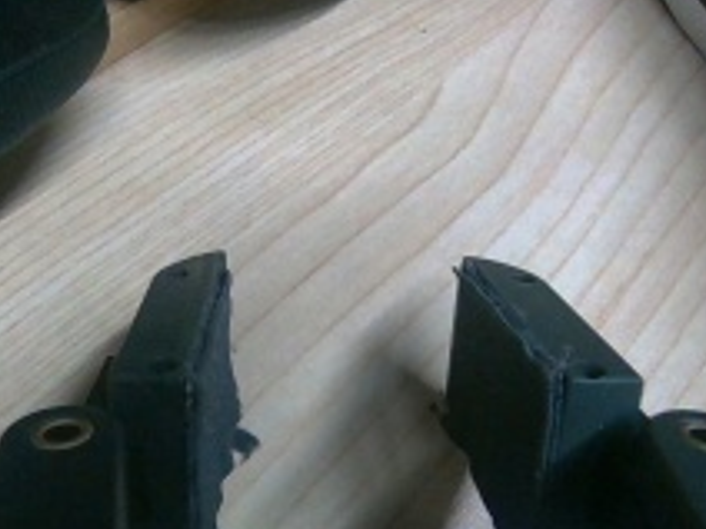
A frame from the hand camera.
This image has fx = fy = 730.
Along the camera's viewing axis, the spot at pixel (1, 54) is 3.6 inches out.
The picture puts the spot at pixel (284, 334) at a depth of 4.5 inches.
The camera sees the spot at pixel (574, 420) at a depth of 2.8 inches.
